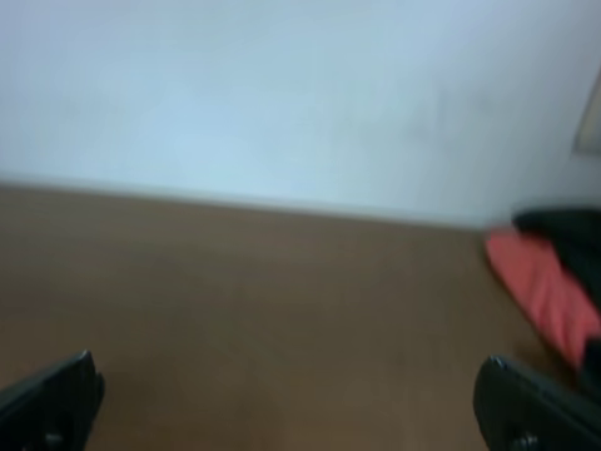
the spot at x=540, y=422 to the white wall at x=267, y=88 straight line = 21.7 inches.
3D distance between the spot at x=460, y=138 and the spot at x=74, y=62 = 22.1 inches.
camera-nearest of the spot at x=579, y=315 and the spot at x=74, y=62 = The spot at x=579, y=315.
